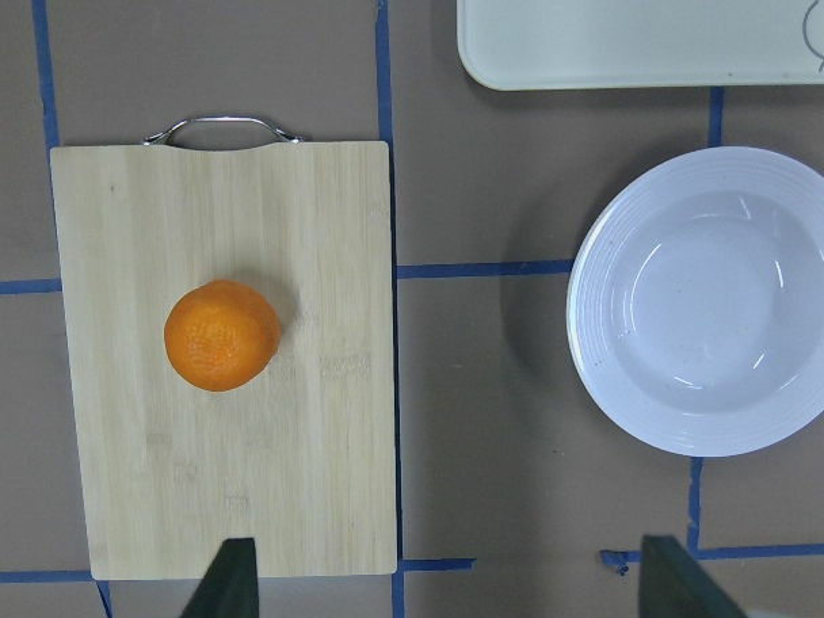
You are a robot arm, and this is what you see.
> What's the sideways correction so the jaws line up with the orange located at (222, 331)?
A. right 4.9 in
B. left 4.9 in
B
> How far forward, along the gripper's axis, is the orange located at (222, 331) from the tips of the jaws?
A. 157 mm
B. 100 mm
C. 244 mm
C
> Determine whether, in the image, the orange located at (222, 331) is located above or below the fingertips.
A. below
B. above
B
